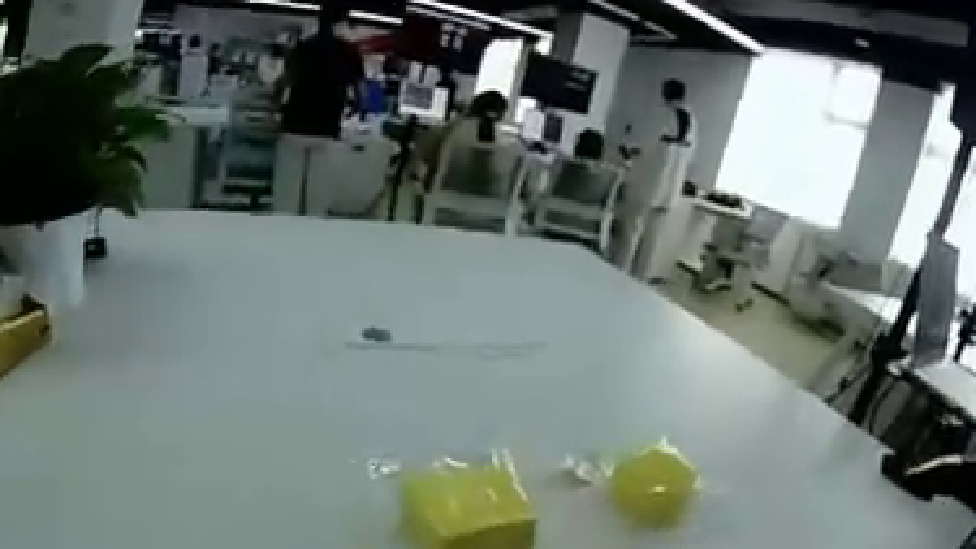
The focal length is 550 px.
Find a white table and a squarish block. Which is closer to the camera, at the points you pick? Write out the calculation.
White table: at (100, 498), depth: about 30.0 cm
Squarish block: at (472, 513), depth: about 38.2 cm
Compare the depths: 30.0 < 38.2
Answer: white table
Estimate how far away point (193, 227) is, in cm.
88.1
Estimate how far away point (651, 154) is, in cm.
366.2
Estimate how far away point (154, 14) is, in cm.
420.5
